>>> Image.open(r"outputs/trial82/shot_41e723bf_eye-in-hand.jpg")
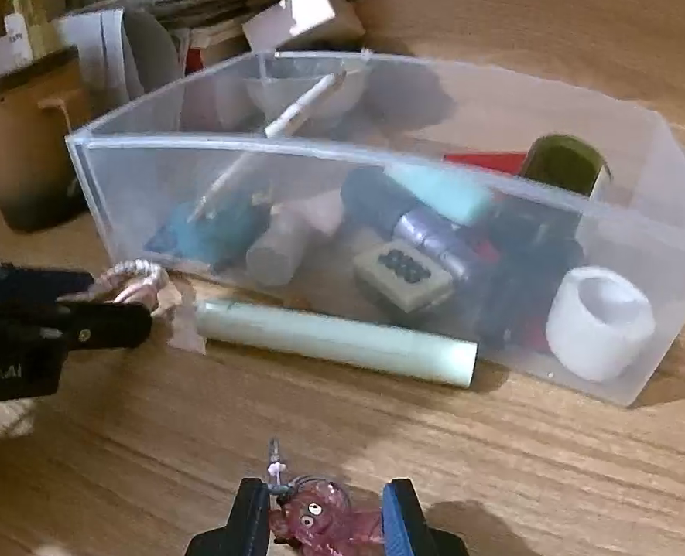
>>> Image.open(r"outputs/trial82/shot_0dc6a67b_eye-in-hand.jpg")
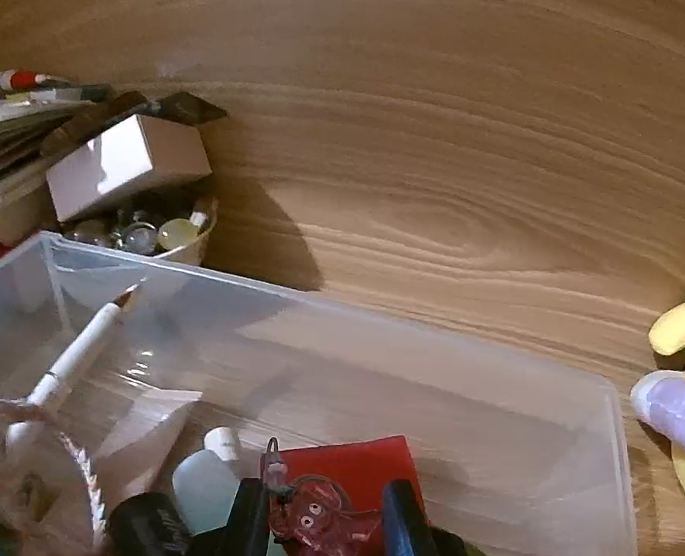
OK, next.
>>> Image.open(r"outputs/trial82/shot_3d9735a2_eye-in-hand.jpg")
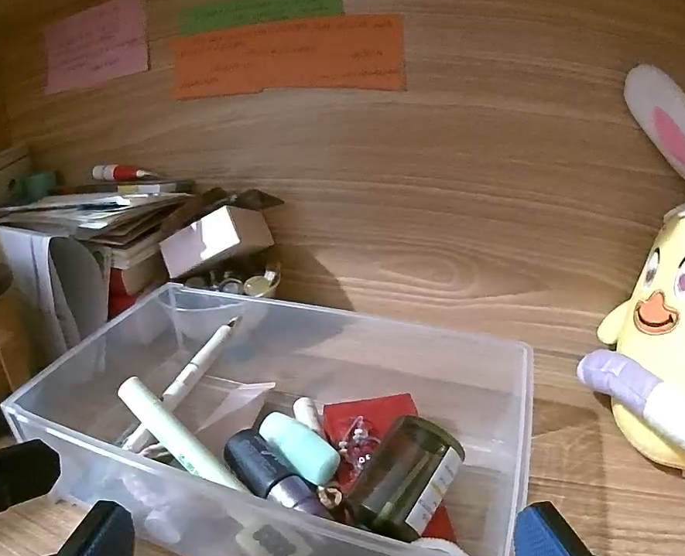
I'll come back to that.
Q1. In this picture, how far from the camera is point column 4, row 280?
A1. 11.2 inches

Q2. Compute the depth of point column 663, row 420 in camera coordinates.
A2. 8.1 inches

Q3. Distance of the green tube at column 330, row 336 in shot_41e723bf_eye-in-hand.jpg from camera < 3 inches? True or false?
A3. false

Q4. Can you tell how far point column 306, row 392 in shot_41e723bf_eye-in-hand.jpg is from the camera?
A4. 6.5 inches

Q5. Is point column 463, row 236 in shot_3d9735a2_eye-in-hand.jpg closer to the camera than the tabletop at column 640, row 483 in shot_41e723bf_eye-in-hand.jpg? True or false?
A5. false

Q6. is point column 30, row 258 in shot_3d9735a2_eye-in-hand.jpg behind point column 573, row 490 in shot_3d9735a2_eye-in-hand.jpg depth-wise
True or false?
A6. true

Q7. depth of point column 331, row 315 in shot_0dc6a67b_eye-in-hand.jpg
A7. 6.7 inches

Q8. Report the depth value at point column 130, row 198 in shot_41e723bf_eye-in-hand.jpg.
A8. 7.9 inches

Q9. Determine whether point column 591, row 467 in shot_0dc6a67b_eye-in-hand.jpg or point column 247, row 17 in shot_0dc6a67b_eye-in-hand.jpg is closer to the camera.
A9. point column 591, row 467 in shot_0dc6a67b_eye-in-hand.jpg

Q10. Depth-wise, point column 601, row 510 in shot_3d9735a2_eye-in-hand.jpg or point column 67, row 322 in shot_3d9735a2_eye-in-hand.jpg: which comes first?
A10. point column 601, row 510 in shot_3d9735a2_eye-in-hand.jpg

